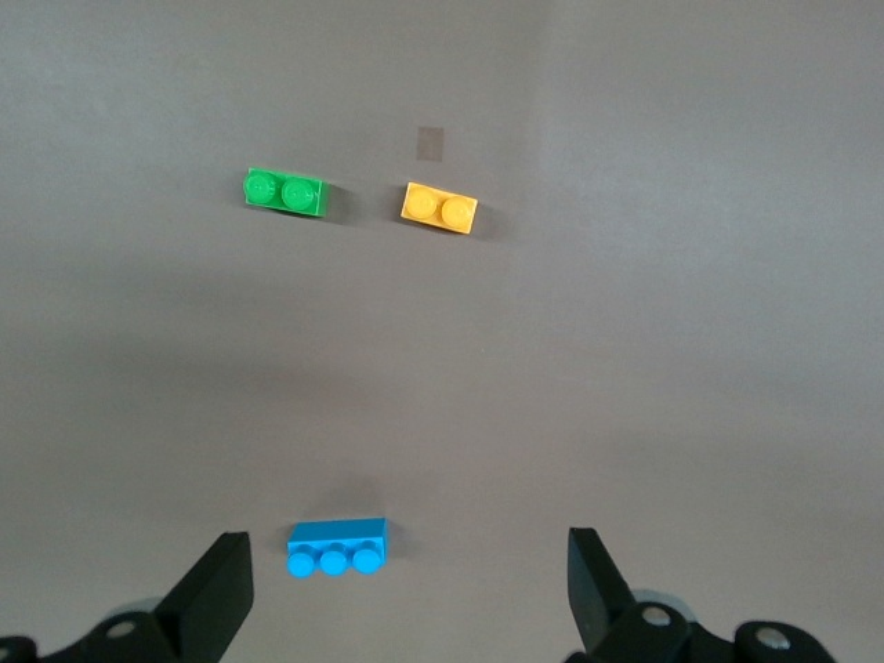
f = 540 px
**fingertips to the green brick at (271, 189), forward component along the gripper's pointing direction only (metres)? Round it. Answer in JSON.**
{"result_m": 0.29}

**From the tips of the fingers, how far forward along the approach axis is the blue brick at (333, 546) (metres)? Round it. Answer in JSON.**
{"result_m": 0.34}

**In the approach direction, what's the distance between the fingertips and the yellow block (metres)? Round it. Answer in JSON.**
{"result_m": 0.30}

**The green brick at (271, 189) sits on which side of the fingers, left or right? Answer in JSON.**
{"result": "left"}

